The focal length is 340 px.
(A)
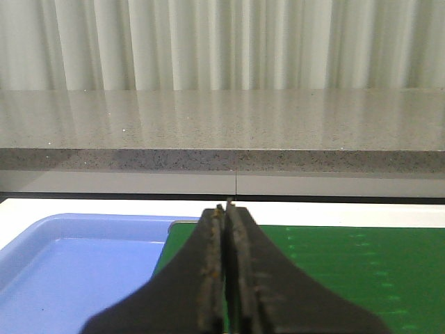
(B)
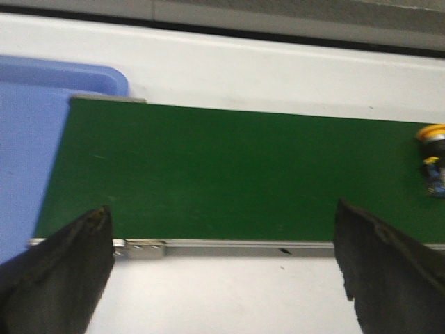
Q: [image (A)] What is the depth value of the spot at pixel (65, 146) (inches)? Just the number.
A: 22.7
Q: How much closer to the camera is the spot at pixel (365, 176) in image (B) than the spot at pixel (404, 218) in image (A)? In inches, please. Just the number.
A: 5.5
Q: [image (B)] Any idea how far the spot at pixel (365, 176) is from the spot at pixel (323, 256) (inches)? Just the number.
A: 3.9
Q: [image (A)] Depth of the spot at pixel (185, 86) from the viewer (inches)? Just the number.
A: 42.1
